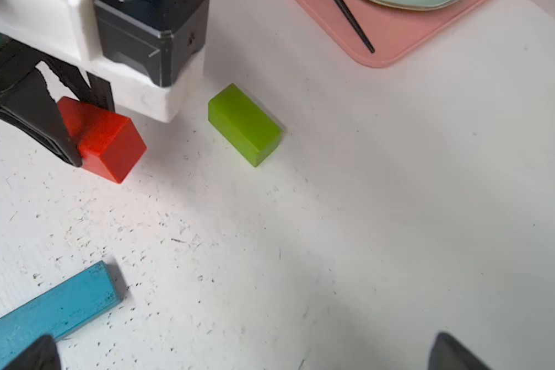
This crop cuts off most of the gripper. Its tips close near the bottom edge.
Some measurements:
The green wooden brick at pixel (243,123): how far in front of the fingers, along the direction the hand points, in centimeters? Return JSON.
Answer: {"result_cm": 21.8}
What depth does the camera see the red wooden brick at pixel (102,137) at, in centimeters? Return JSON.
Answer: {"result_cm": 21.7}
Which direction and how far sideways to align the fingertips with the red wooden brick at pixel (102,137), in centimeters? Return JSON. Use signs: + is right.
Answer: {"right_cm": -8.6}
